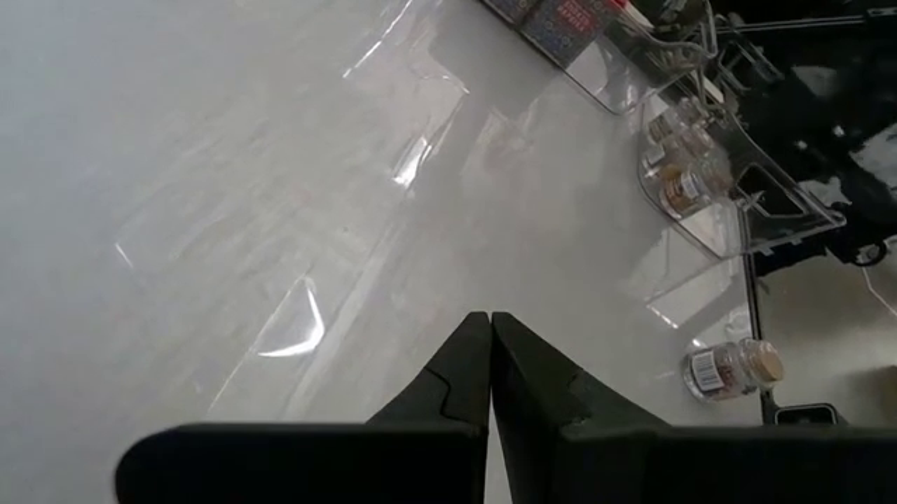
Wider than 94 mm? I mean the small jar at 730,370.
no
Give me the range from the camera to the small jar at 730,370. No need to be exact.
338 mm
